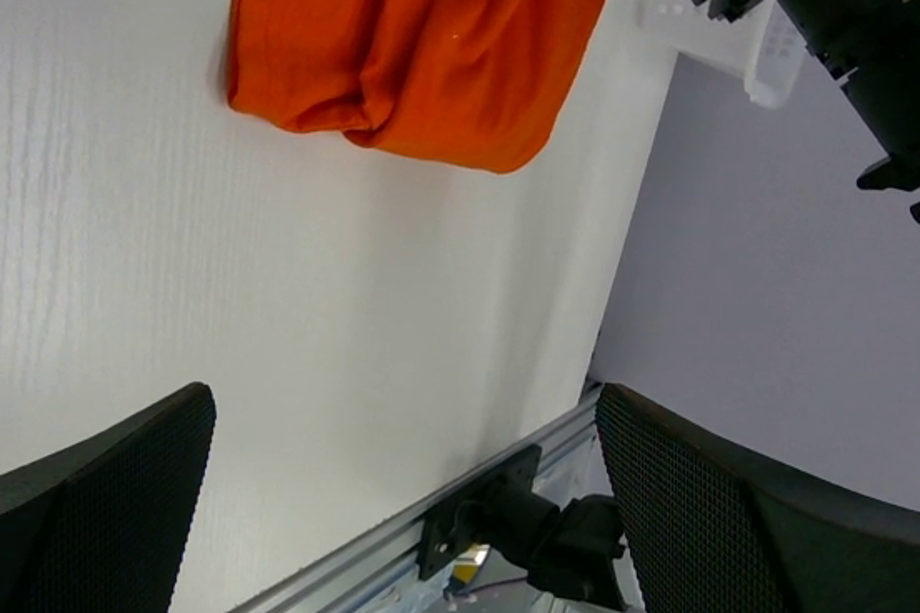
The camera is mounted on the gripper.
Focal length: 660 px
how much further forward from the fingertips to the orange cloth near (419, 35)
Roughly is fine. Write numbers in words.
twenty centimetres
